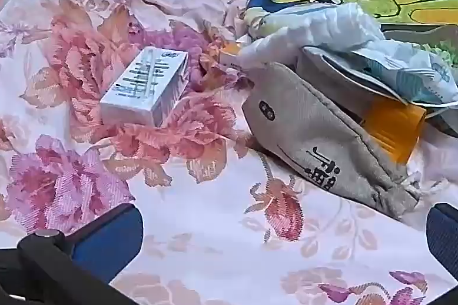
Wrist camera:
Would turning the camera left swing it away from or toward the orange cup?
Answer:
Away from
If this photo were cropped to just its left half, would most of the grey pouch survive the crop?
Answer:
No
